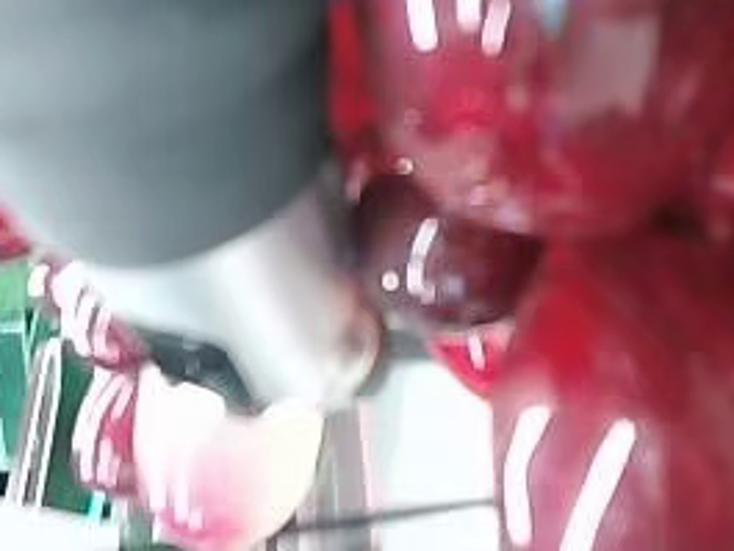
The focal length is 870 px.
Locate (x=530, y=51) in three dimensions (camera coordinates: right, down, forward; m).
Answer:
(0.011, -0.015, 0.056)

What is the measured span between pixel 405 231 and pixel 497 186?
18 mm

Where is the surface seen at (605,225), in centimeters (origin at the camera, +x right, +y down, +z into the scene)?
(1.9, -0.4, 6.8)

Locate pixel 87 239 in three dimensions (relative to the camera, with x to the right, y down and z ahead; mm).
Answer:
(-23, -3, 75)

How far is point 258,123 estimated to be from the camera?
0.066 m

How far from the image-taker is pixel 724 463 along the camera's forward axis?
0.059 m

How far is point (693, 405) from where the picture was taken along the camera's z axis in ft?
0.198

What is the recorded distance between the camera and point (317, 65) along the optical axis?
65 mm

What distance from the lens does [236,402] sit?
9.1 cm

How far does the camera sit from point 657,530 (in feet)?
0.193

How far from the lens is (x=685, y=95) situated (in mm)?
60

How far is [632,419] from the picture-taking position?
61 mm

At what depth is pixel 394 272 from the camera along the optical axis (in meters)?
0.086
